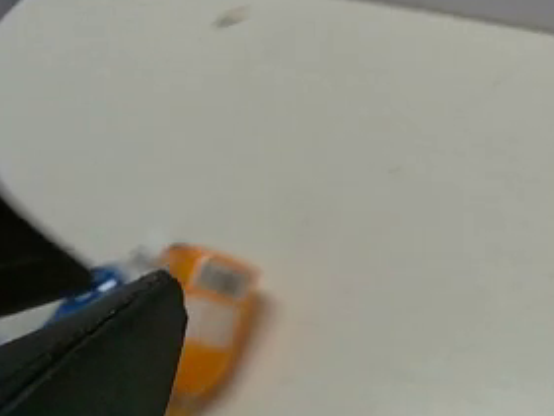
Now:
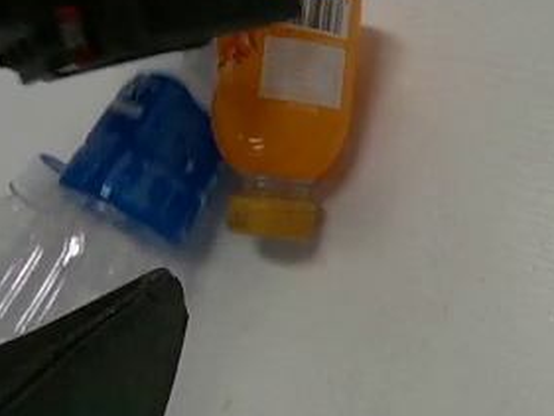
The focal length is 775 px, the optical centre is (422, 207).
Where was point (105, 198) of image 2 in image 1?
hidden
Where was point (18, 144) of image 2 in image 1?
out of view
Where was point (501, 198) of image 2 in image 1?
out of view
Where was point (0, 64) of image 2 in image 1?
moved
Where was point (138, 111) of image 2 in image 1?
hidden
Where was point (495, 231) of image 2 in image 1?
out of view
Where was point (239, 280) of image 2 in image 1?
out of view
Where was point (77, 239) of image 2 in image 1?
out of view
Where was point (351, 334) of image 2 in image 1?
out of view
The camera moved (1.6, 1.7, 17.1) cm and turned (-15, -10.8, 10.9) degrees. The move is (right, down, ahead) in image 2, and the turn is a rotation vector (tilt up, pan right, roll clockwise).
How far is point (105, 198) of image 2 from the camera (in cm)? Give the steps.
In image 1: hidden, so can't triangulate
Depth by eye ≈ 36.0 cm
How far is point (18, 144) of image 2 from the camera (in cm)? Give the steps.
In image 1: out of view, so can't triangulate
Depth by eye ≈ 49.7 cm
